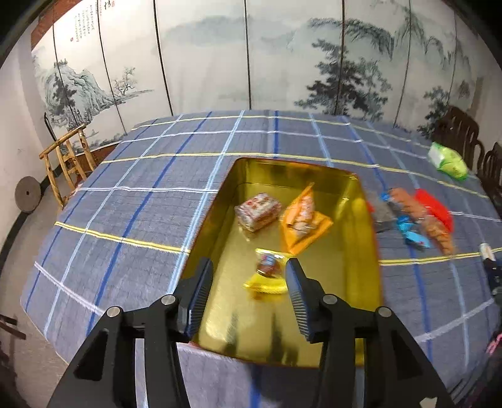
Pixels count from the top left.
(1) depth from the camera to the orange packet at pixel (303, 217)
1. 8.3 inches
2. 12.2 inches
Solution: 1.
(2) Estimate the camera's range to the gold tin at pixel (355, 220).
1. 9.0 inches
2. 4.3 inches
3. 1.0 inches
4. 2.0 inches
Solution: 1.
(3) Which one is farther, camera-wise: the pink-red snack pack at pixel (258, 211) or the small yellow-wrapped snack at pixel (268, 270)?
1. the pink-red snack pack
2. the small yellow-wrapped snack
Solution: 1.
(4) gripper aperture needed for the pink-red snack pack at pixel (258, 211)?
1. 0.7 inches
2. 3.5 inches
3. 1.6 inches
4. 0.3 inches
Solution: 3.
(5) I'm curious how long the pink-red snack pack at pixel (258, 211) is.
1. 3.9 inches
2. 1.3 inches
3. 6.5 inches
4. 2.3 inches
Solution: 4.
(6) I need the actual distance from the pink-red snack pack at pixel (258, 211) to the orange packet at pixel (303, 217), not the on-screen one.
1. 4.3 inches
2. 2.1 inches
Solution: 2.
